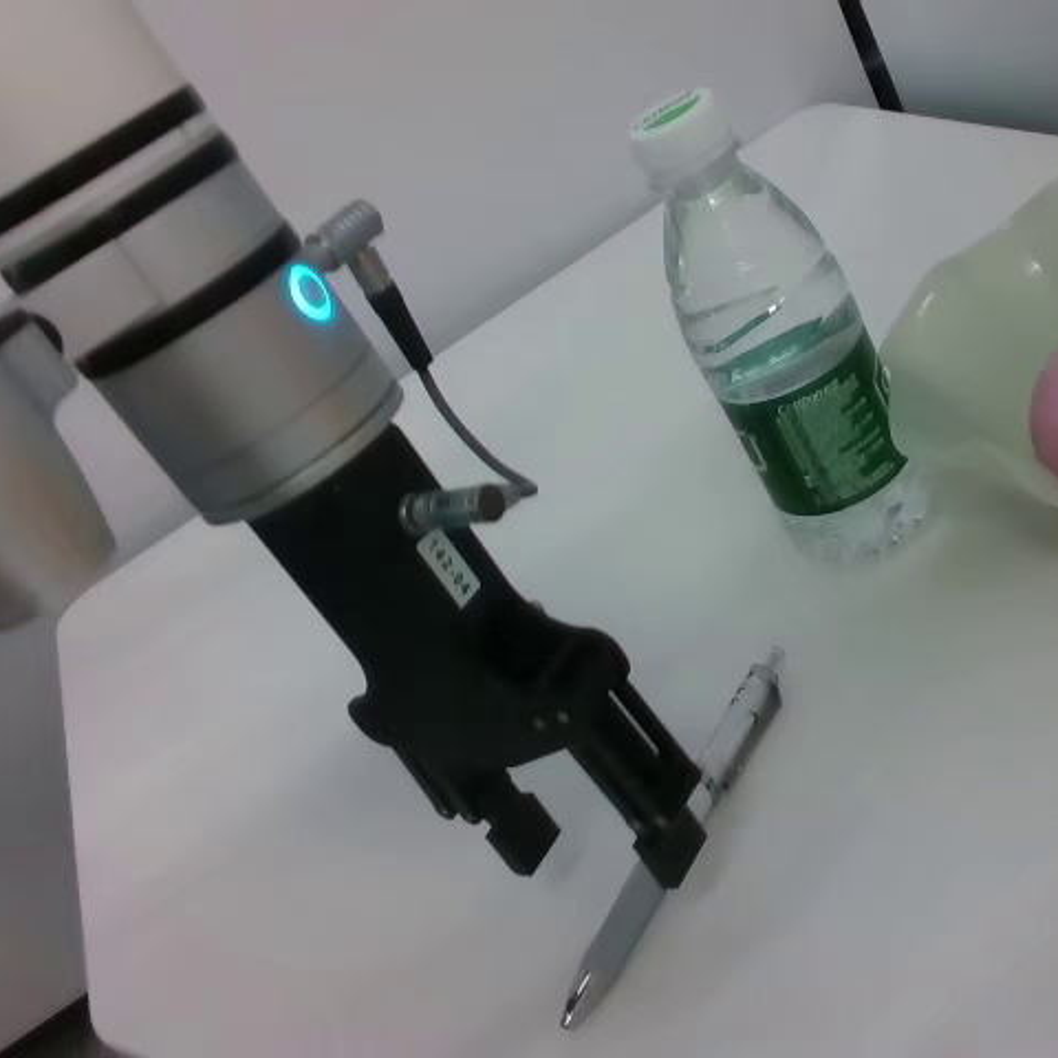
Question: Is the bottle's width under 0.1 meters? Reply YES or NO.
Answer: YES

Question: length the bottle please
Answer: 0.18 meters end to end.

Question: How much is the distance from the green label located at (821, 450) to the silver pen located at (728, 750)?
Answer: Close to 0.11 meters.

